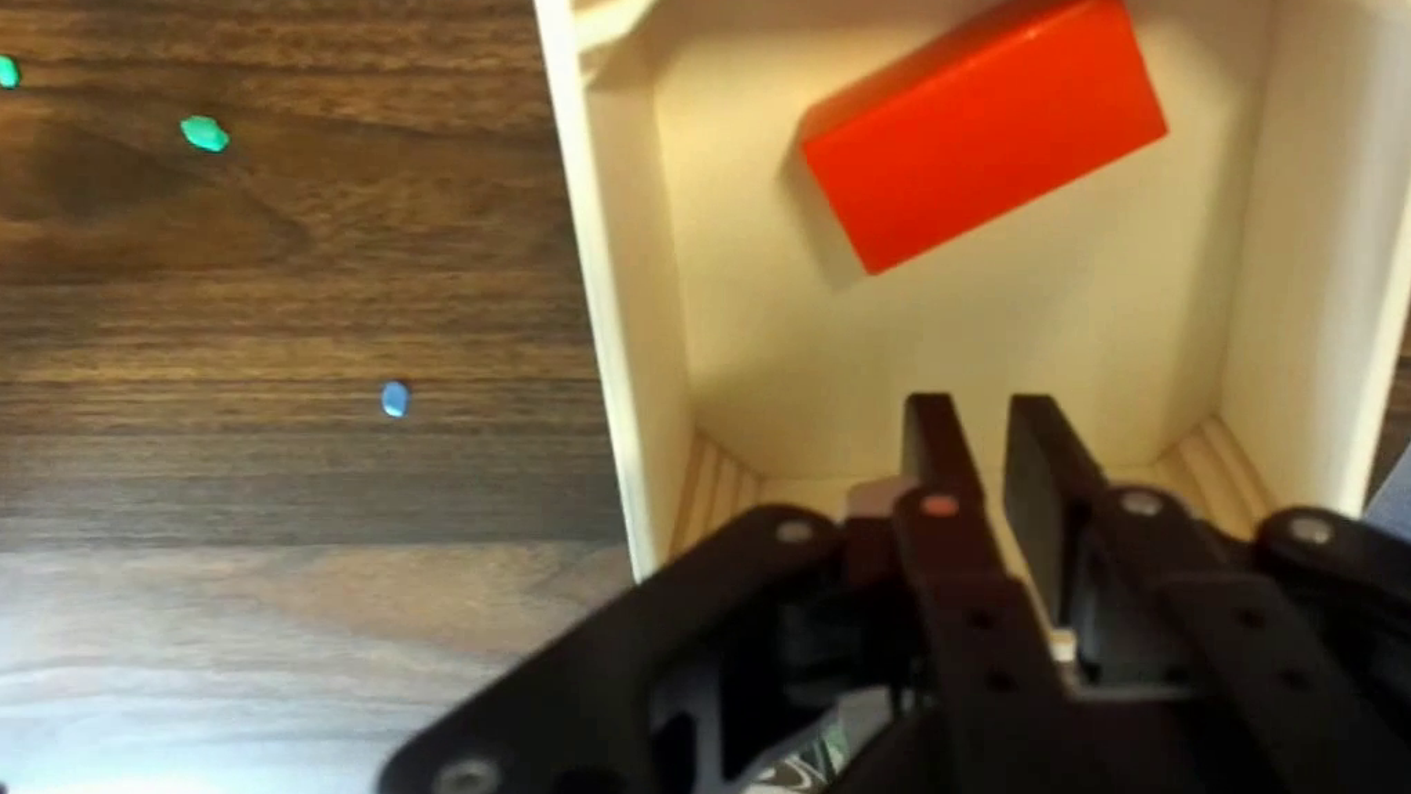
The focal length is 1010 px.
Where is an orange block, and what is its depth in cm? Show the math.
Pixel: (1015, 105)
Endpoints: (825, 193), (1136, 42)
Size in pixels = √((1136 − 825)² + (193 − 42)²) = 346 px
True size ≈ 5.9 cm
Distance from the camera = focal length × true size / size in pixels = 1010 × 5.9 / 346 = 17.2 cm
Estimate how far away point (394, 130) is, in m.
0.216
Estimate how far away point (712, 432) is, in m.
0.244
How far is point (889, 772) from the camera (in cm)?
8.6
